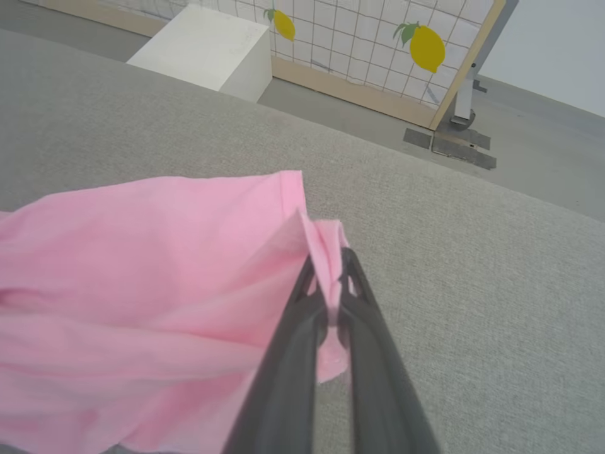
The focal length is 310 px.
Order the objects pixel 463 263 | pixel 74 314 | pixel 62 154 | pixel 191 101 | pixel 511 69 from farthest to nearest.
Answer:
pixel 511 69
pixel 191 101
pixel 62 154
pixel 463 263
pixel 74 314

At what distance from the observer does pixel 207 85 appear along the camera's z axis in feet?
2.108

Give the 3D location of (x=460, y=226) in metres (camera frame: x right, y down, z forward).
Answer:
(0.145, -0.001, 0.278)

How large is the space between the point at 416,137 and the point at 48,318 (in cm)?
81.7

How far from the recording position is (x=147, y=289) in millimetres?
224

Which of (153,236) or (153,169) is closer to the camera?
(153,236)

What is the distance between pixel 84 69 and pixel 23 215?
0.205 m

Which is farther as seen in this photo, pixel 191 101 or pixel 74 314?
pixel 191 101

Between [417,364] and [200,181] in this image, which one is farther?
[200,181]

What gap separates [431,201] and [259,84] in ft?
2.178

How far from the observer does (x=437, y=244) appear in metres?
0.266

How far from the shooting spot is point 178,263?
0.764ft

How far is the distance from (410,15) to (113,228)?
0.661m

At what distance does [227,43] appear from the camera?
2.337 ft

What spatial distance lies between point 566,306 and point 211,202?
310 mm

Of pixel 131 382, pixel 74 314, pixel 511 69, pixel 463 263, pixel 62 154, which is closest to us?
pixel 131 382

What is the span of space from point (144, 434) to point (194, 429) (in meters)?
0.031

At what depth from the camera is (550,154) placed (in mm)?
814

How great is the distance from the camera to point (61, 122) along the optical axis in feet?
1.001

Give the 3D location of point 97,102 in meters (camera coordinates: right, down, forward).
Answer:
(-0.207, -0.127, 0.322)

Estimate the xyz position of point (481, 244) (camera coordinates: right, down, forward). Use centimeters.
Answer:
(16.1, 1.6, 27.0)

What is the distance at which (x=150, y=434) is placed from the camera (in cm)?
18.3

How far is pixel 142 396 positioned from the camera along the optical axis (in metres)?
0.187
